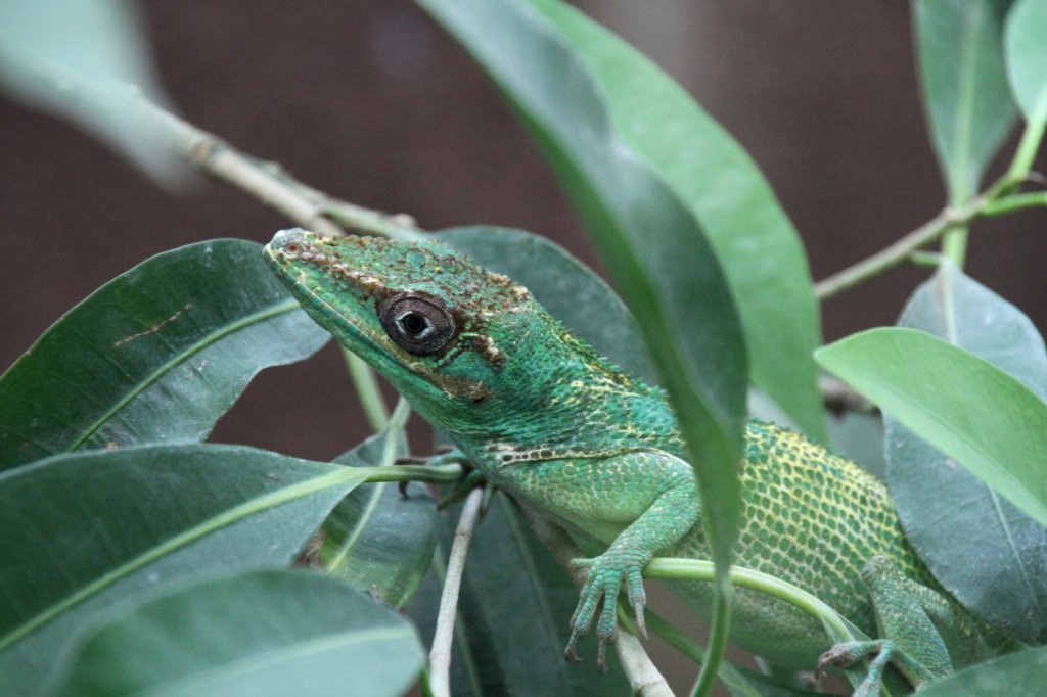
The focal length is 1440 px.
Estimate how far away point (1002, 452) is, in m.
0.240
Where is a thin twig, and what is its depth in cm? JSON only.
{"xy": [219, 155], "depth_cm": 33.8}
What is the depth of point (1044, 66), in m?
0.359
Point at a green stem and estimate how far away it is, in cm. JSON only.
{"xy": [753, 584], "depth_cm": 24.0}
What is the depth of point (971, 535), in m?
0.272
